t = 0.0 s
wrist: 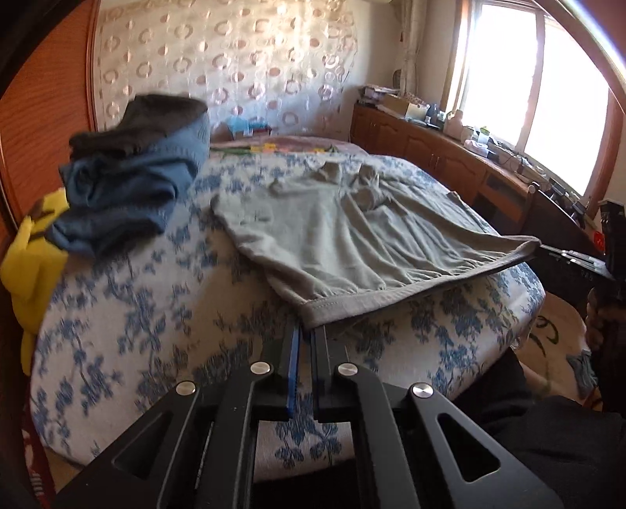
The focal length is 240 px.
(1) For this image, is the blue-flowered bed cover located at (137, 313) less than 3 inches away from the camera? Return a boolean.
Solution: False
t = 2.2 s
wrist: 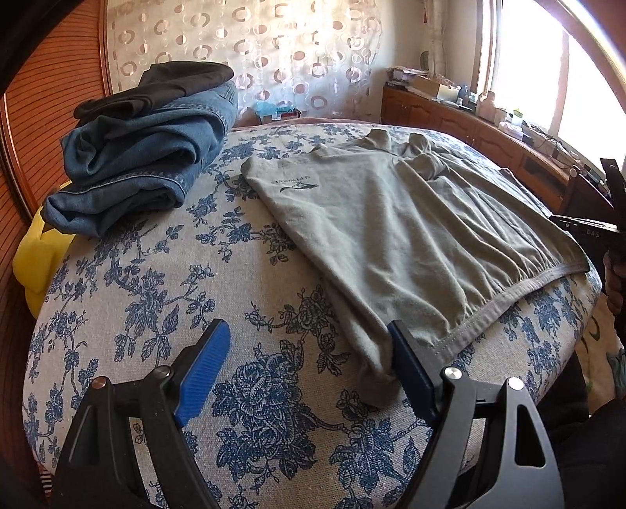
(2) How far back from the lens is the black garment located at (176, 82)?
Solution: Roughly 6.3 inches.
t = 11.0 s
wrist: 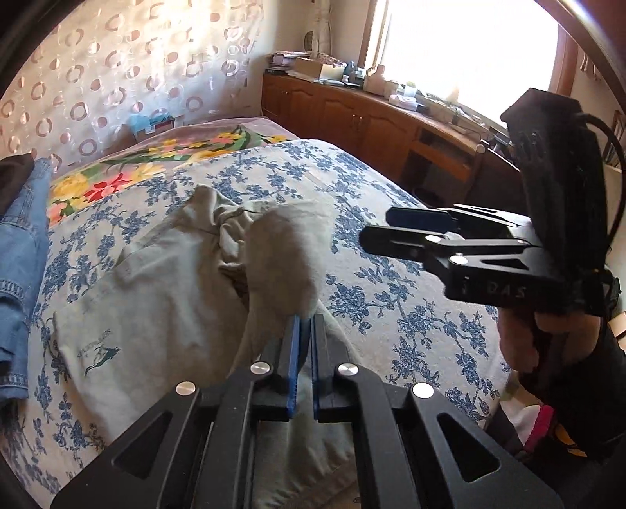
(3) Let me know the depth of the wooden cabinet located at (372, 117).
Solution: Roughly 46.3 inches.
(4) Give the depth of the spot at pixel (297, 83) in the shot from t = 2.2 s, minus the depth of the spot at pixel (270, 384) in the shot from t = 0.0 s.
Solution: 59.4 inches.
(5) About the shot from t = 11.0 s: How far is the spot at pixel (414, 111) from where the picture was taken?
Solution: Roughly 43.9 inches.
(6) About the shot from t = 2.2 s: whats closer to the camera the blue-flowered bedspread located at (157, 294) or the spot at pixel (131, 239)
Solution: The blue-flowered bedspread located at (157, 294).
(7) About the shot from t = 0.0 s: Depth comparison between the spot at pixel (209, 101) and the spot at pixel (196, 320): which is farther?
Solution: The spot at pixel (209, 101).
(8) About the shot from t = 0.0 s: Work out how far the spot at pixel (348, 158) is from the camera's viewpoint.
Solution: Roughly 18.0 inches.
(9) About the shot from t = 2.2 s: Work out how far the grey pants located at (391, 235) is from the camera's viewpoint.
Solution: Roughly 6.2 inches.
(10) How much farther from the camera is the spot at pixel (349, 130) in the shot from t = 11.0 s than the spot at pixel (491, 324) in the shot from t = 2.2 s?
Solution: 47.7 inches.
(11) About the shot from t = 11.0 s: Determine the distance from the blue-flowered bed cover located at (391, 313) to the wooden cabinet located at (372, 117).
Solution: Roughly 53.1 inches.
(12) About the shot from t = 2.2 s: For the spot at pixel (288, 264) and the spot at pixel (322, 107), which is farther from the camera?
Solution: The spot at pixel (322, 107).
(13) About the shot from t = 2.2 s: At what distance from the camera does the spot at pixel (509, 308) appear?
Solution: Roughly 4.9 inches.
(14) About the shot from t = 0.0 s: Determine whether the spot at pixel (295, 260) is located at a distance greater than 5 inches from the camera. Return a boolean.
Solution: True
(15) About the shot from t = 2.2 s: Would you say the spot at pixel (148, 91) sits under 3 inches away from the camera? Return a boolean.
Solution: False
